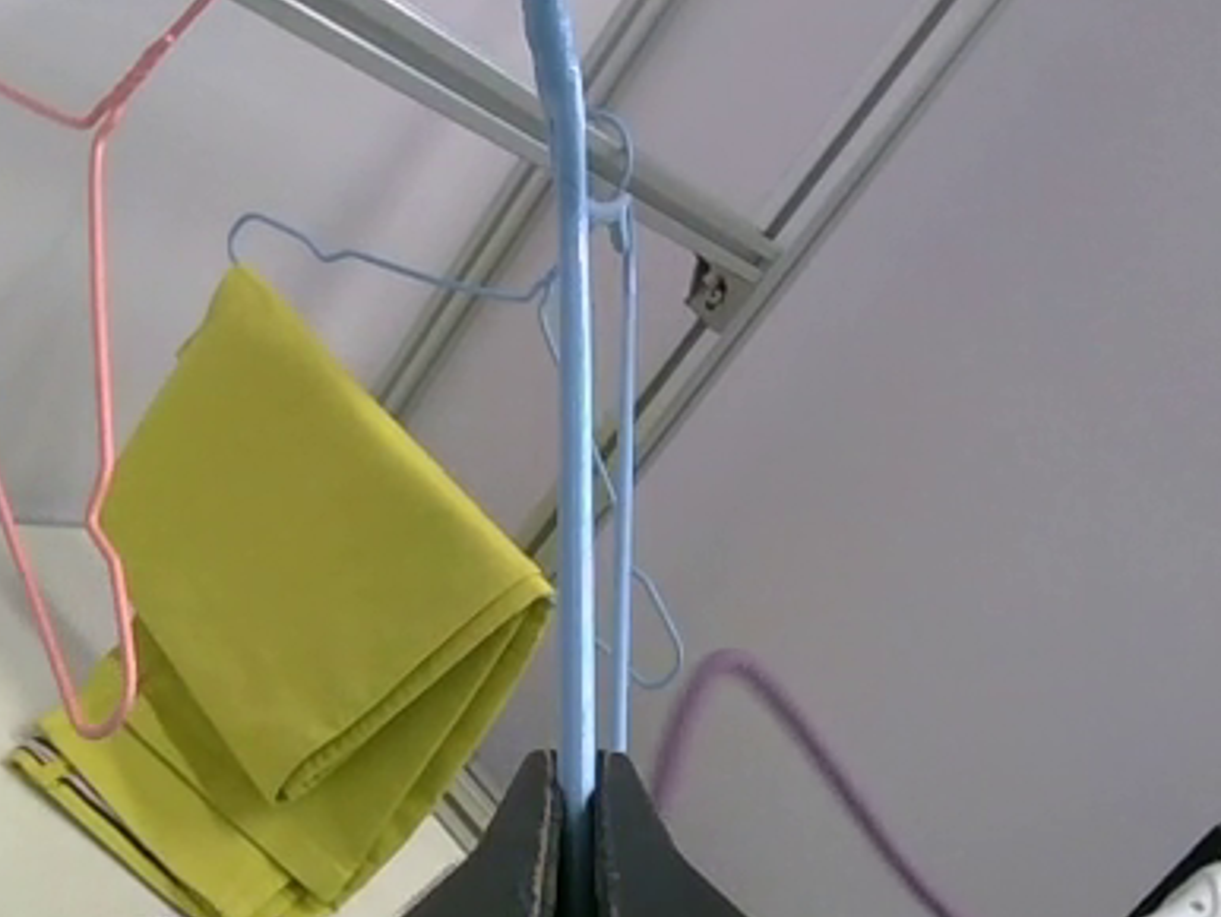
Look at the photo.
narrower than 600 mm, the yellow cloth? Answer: yep
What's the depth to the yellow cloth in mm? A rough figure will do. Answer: 727 mm from the camera.
